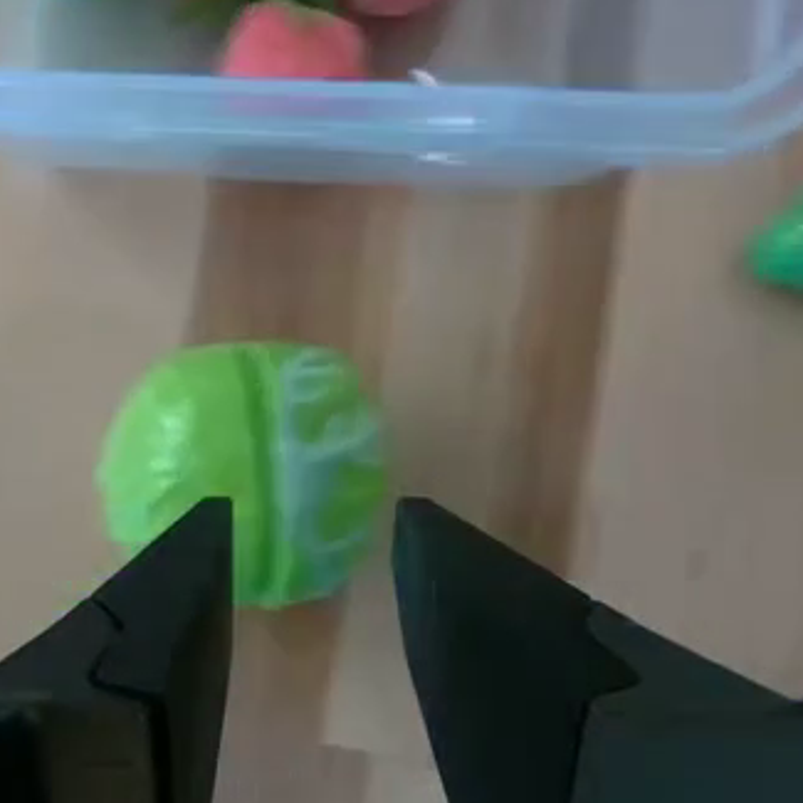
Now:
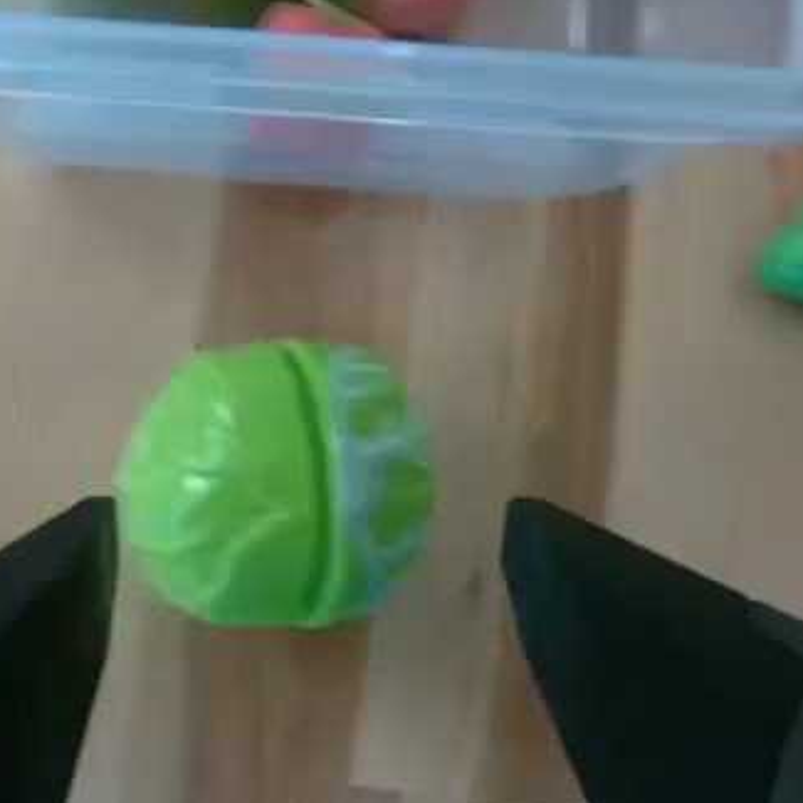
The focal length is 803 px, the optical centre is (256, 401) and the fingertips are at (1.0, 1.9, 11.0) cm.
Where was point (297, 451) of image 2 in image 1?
[244, 456]
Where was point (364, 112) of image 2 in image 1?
[322, 143]
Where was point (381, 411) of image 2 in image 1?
[331, 414]
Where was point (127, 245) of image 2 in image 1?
[122, 241]
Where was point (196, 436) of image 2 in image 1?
[157, 439]
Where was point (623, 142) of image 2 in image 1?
[571, 159]
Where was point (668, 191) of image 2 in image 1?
[664, 176]
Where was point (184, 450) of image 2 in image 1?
[149, 451]
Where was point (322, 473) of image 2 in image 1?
[266, 476]
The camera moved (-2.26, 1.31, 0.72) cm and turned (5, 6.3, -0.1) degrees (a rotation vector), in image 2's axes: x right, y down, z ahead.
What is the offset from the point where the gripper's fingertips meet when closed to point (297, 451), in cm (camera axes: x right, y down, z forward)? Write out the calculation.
Match in image 1: (244, 456)
Lens distortion: small
With the camera's turn undone = (244, 456) rotated by (-5, -6.3, 0.1) degrees = (154, 528)
Parallax in x = 154 − 297 = -143 px
Pixels from centre = 154 − 256 = -102 px
Depth = (focal length × move right − pixels from centre × move ahead) ÷ parallax = (803 × (-2.26) − (-102) × 0.72) ÷ (-143) = (-1814.78 − (-73.44)) ÷ (-143) = -1741.34 ÷ (-143) = 12.2 cm
Right of the camera = (x − centre x) × depth ÷ focal length = (297 − 256) × 12.2 ÷ 803 = 0.6 cm
Down from the camera = (y − centre y) × depth ÷ focal length = (451 − 401) × 12.2 ÷ 803 = 0.8 cm
From the fingertips = (right, down, depth) − fingertips = (0.6, 0.8, 12.2) − (1.0, 1.9, 11.0) = (-0.4, -1.1, 1.2) cm
Between the fingers? no
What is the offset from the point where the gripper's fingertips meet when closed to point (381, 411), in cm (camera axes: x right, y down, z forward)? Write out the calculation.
Match in image 1: (331, 414)
Lens distortion: small
With the camera's turn undone = (331, 414) rotated by (-5, -6.3, 0.1) degrees = (243, 484)
Parallax in x = 243 − 381 = -138 px
Pixels from centre = 243 − 256 = -13 px
Depth = (focal length × move right − pixels from centre × move ahead) ÷ parallax = (803 × (-2.26) − (-13) × 0.72) ÷ (-138) = (-1814.78 − (-9.36)) ÷ (-138) = -1805.42 ÷ (-138) = 13.1 cm
Right of the camera = (x − centre x) × depth ÷ focal length = (381 − 256) × 13.1 ÷ 803 = 2.0 cm
Down from the camera = (y − centre y) × depth ÷ focal length = (411 − 401) × 13.1 ÷ 803 = 0.2 cm
From the fingertips = (right, down, depth) − fingertips = (2.0, 0.2, 13.1) − (1.0, 1.9, 11.0) = (1.0, -1.7, 2.1) cm
Between the fingers? no
